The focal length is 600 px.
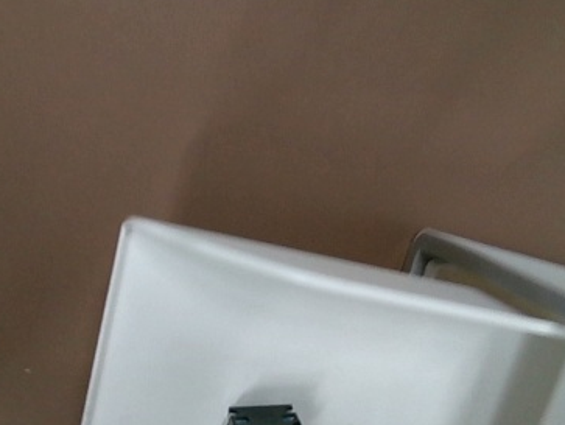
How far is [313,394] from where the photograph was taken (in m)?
0.298

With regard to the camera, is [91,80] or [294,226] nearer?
[91,80]

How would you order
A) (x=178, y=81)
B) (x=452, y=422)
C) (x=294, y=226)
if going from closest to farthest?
(x=452, y=422) → (x=178, y=81) → (x=294, y=226)

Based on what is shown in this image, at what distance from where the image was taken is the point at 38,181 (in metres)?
0.325

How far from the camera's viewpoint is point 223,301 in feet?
0.906

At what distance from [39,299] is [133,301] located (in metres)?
0.104

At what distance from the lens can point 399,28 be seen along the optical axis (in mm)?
353

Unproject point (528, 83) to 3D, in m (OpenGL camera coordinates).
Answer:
(0.146, 0.077, -0.376)

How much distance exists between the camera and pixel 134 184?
0.337 metres

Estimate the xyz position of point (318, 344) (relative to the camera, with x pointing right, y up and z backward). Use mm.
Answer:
(17, -64, -292)

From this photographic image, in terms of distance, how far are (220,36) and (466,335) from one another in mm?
204

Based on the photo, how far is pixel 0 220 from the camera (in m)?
0.325

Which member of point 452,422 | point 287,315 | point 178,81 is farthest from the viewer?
point 178,81

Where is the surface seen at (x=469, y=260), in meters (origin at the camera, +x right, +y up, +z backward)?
(0.098, -0.026, -0.326)

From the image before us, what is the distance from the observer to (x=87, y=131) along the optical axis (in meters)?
0.326

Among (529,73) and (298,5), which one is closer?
(298,5)

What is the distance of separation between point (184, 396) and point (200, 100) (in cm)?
16.0

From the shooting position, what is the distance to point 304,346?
29.1cm

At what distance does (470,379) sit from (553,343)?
60 millimetres

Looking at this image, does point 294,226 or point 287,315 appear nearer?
point 287,315

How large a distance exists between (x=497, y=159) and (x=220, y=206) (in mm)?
173

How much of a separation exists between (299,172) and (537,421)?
0.178 metres

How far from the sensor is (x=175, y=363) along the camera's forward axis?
0.277 meters
